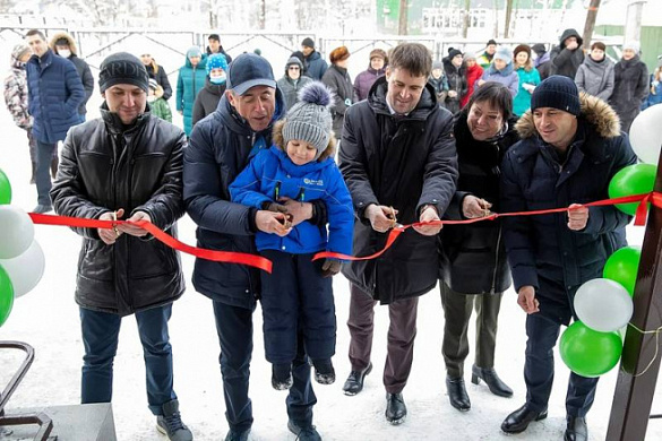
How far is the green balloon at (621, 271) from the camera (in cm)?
229.7
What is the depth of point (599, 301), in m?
2.224
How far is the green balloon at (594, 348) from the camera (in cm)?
232.8
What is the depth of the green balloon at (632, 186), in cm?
229.9
